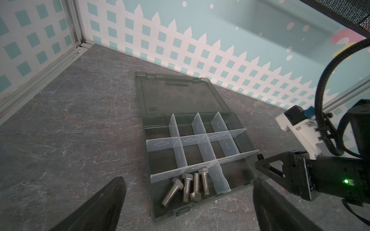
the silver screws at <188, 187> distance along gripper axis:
11.6cm.
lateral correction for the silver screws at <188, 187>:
Right 0.3cm.
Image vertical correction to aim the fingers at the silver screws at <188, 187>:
Down.
